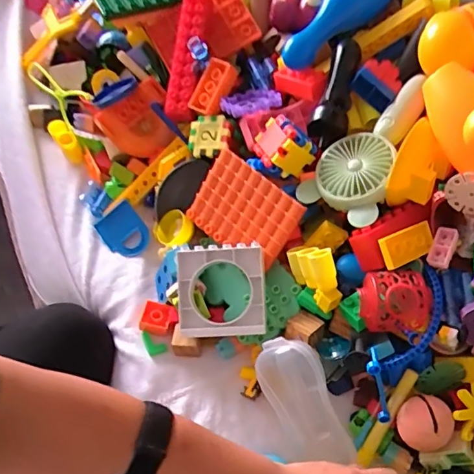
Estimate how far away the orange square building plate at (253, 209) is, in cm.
55.0
